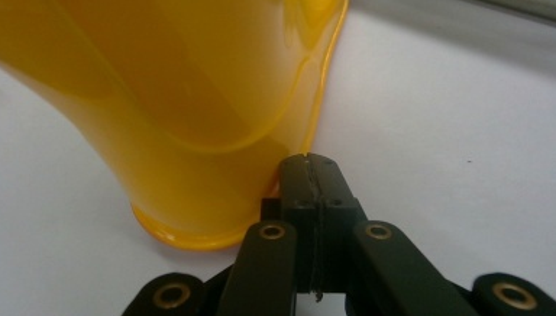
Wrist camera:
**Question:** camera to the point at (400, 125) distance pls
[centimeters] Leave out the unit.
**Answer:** 14.1

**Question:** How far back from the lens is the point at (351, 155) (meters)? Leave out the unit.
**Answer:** 0.134

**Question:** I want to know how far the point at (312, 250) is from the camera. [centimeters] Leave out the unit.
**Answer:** 7.4

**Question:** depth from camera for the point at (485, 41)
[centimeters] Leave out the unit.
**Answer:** 16.3

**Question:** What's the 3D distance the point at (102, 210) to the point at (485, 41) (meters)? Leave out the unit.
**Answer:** 0.203

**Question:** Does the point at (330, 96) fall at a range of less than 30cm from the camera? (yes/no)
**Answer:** Yes.

